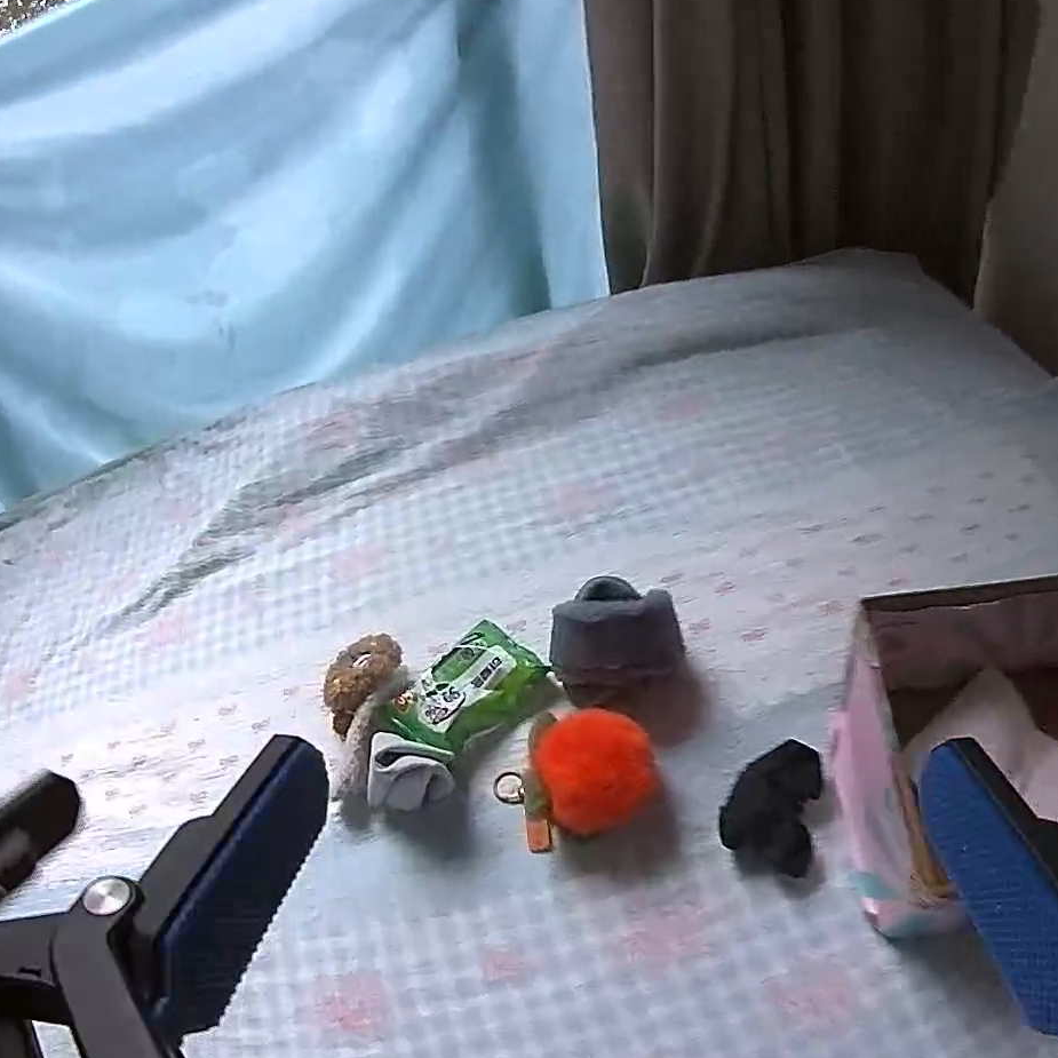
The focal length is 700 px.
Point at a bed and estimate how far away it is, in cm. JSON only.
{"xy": [618, 1023], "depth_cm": 31.1}
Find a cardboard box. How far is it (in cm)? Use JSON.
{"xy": [880, 760], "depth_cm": 32.0}
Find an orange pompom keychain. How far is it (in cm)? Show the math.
Location: (595, 770)
Edge pixels: (545, 791), (652, 746)
Span in pixels = √((652 - 545)² + (791 - 746)²) = 116 px
Actual span ≈ 6.5 cm
Depth = focal length × actual span / span in pixels = 700 × 6.5 / 116 = 39.2 cm
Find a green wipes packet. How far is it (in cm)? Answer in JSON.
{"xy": [463, 685], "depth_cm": 45.0}
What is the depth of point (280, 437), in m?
0.64
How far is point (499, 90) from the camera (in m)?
0.78
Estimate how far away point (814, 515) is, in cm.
54.6
